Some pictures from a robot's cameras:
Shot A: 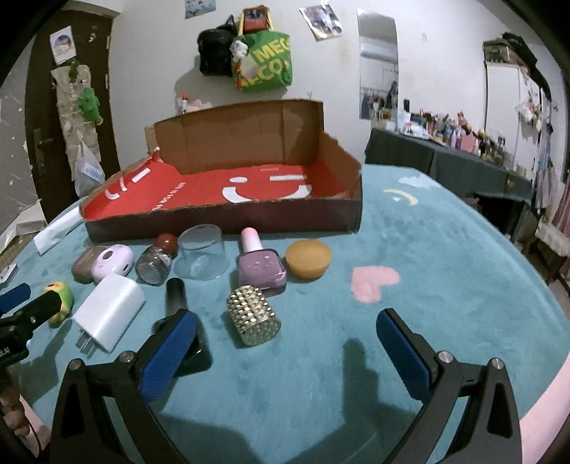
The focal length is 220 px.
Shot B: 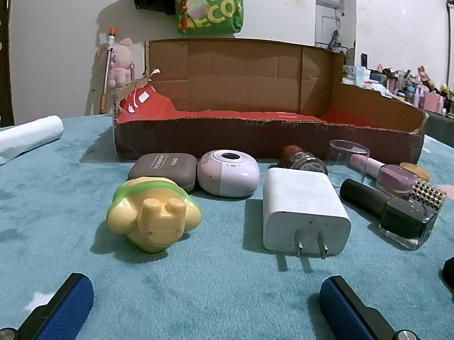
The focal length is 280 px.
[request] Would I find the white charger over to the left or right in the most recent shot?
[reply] Right
